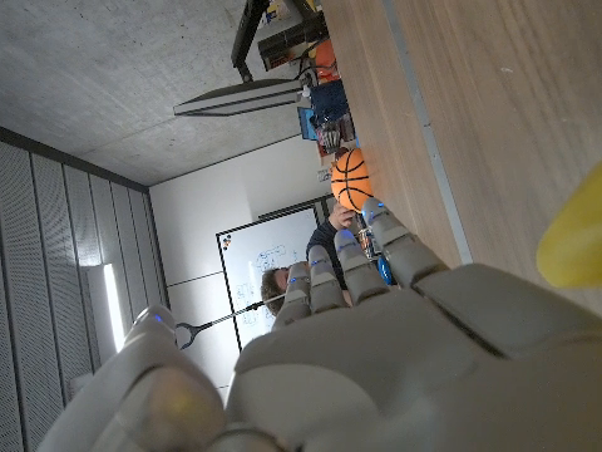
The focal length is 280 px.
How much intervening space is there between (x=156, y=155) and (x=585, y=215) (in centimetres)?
227.4

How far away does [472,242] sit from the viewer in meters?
0.24

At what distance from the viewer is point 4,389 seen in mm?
998

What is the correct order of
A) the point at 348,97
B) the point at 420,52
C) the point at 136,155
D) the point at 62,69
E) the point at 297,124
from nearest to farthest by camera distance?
1. the point at 420,52
2. the point at 348,97
3. the point at 62,69
4. the point at 136,155
5. the point at 297,124

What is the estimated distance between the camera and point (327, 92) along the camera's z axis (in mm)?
690

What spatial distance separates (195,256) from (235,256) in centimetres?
50.9

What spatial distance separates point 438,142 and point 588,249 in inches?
6.63

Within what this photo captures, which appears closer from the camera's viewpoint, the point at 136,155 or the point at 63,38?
the point at 63,38

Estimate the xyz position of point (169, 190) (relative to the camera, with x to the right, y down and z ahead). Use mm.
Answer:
(-1206, -300, 2428)

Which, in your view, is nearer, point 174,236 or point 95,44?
point 95,44

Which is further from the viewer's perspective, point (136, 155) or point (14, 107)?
point (136, 155)

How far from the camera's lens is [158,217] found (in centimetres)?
240.2

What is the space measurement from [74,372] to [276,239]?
1404mm

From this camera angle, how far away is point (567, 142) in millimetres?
145

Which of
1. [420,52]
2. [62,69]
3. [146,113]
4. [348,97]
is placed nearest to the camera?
[420,52]

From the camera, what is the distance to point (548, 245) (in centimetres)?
12.6

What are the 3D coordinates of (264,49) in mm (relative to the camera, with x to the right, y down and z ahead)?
(-93, -386, 678)

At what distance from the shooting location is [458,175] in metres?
0.24

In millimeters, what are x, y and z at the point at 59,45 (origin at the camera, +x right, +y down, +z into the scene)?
(-964, -660, 1027)

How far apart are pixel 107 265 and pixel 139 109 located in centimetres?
89.2

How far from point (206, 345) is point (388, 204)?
2205mm

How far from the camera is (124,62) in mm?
1198

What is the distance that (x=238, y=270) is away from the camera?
203.9 cm
